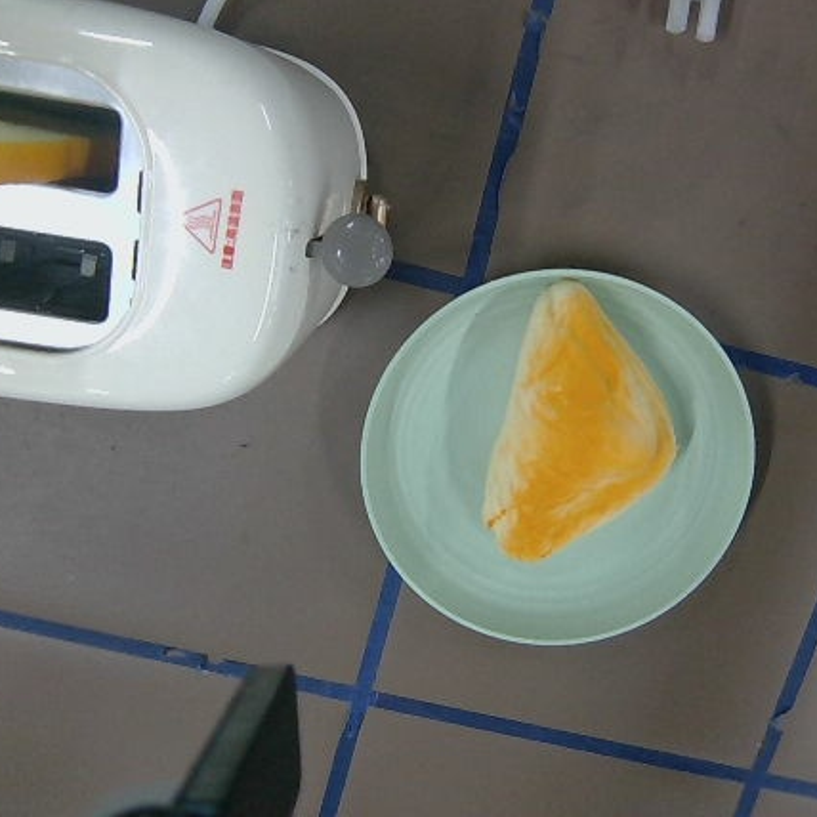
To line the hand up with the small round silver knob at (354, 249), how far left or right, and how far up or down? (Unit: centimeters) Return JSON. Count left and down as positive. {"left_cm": 5.9, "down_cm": -7.9}
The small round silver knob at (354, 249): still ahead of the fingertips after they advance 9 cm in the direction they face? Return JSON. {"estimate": true}
